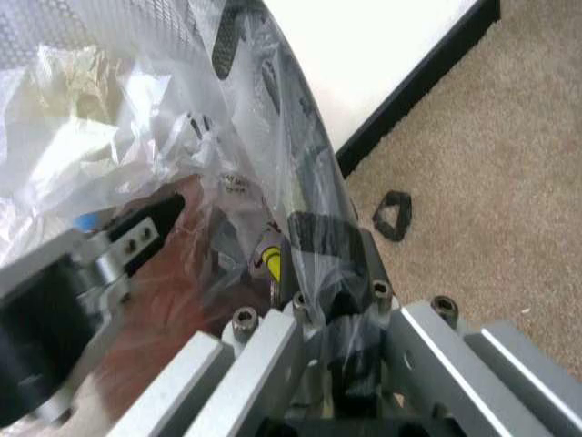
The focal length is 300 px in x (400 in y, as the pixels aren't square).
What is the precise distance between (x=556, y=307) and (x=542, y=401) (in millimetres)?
371

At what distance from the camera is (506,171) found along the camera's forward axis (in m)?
0.41

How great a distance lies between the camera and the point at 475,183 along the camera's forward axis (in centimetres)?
42.6

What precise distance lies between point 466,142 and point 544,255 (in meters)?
0.16

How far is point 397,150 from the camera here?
512 mm

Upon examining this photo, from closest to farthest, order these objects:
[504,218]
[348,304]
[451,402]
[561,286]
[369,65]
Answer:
1. [451,402]
2. [348,304]
3. [561,286]
4. [504,218]
5. [369,65]

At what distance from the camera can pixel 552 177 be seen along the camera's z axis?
375mm

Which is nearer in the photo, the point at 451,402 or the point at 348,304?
the point at 451,402

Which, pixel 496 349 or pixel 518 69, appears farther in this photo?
pixel 518 69

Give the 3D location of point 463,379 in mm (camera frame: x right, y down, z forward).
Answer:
(38, 26, 64)

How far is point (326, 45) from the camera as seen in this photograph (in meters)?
0.41

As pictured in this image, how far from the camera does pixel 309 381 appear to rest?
90 mm

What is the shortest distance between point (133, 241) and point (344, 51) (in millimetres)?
372

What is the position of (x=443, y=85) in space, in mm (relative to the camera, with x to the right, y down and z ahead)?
(265, -173, 503)

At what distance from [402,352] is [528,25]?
56.5 centimetres

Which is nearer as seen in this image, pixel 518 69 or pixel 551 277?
pixel 551 277

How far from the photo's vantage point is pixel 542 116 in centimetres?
40.3

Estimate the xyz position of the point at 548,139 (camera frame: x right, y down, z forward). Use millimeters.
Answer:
(346, -80, 390)

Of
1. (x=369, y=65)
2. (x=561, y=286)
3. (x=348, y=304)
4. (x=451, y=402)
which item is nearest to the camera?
(x=451, y=402)

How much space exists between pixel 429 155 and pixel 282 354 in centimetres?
47.7

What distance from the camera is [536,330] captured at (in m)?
0.33

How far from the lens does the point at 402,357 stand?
8.4 cm

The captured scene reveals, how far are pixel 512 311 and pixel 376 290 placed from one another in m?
0.36
